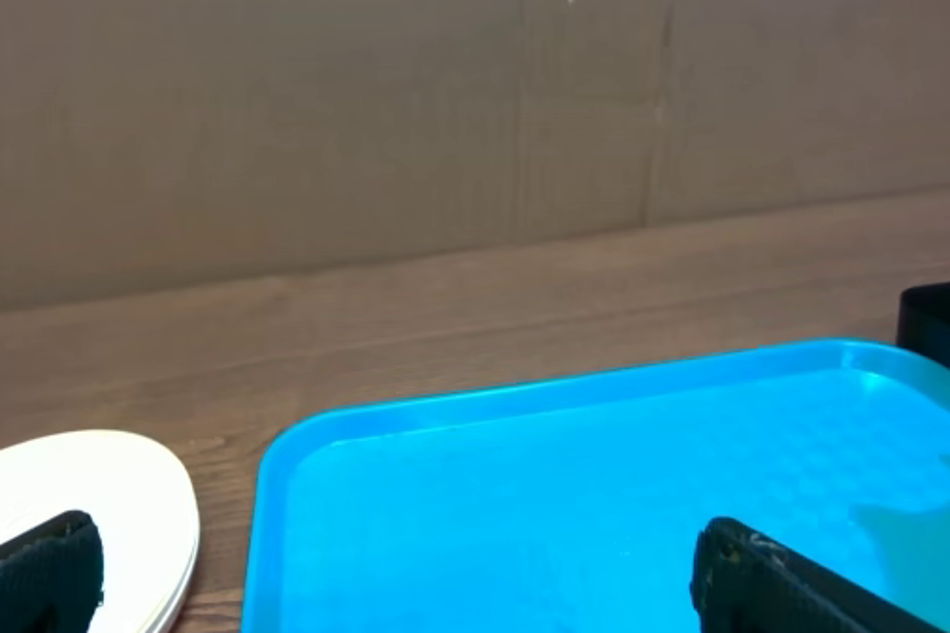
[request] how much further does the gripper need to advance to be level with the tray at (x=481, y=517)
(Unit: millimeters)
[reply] Approx. 169 millimetres.
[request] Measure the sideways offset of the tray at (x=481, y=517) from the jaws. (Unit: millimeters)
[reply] 43 millimetres to the right.
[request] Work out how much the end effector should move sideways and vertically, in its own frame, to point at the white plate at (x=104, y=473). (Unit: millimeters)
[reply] 163 millimetres to the left and 149 millimetres down.
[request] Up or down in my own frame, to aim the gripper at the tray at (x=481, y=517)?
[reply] Down.
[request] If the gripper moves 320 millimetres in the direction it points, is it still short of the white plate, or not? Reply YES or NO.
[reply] NO.
